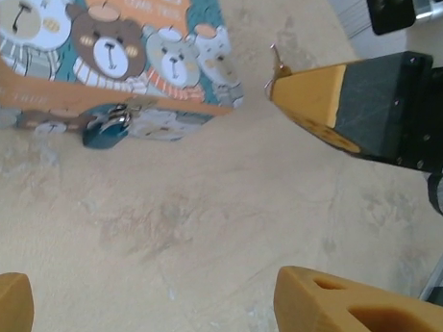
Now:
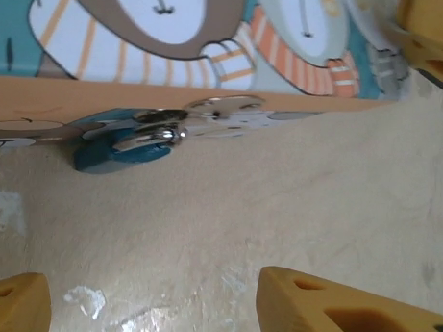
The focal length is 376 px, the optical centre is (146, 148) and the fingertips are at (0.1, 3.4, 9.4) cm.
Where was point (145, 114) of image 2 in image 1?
[112, 110]
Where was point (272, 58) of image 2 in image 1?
[156, 84]
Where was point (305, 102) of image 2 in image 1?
[175, 103]
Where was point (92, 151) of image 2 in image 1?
[91, 133]
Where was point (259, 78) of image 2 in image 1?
[149, 90]
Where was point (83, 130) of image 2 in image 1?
[87, 121]
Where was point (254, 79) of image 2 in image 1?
[146, 90]
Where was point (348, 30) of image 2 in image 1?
[199, 76]
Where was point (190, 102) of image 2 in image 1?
[125, 99]
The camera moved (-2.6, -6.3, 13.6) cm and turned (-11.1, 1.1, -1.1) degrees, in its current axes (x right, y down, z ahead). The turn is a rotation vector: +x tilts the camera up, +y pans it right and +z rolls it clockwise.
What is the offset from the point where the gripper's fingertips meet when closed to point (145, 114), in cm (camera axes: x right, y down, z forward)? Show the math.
In image 1: (112, 110)
Lens distortion: small
With the camera's turn undone = (112, 110) rotated by (11.1, -1.1, 1.1) degrees = (105, 33)
Parallax in y = 33 - 114 = -81 px
Pixels from centre = 33 - 148 = -115 px
Depth = (focal length * move down - pixels from centre * move ahead) / parallax = (376 * (-6.3) - (-115) * 13.6) / (-81) = (-2368.8 - (-1564)) / (-81) = -804.8 / (-81) = 9.9 cm
Right of the camera = (x - centre x) * depth / focal length = (145 - 146) * 9.9 / 376 = 0.0 cm
Down from the camera = (y - centre y) * depth / focal length = (114 - 148) * 9.9 / 376 = -0.9 cm
Offset = (right, down, depth) - fingertips = (0.0, -0.9, 9.9) - (0.1, 3.4, 9.4) = (-0.1, -4.3, 0.5) cm
Would the fingertips close on that exact spot? no
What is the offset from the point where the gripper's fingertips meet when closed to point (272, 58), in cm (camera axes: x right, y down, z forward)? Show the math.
In image 1: (156, 84)
Lens distortion: small
With the camera's turn undone = (156, 84) rotated by (11.1, -1.1, 1.1) degrees = (151, 6)
Parallax in x = 151 - 272 = -121 px
Pixels from centre = 151 - 146 = 5 px
Depth = (focal length * move right - pixels from centre * move ahead) / parallax = (376 * (-2.6) - 5 * 13.6) / (-121) = (-977.6 - 68) / (-121) = -1045.6 / (-121) = 8.6 cm
Right of the camera = (x - centre x) * depth / focal length = (272 - 146) * 8.6 / 376 = 2.9 cm
Down from the camera = (y - centre y) * depth / focal length = (58 - 148) * 8.6 / 376 = -2.1 cm
Offset = (right, down, depth) - fingertips = (2.9, -2.1, 8.6) - (0.1, 3.4, 9.4) = (2.8, -5.5, -0.8) cm
Would the fingertips close on that exact spot? no
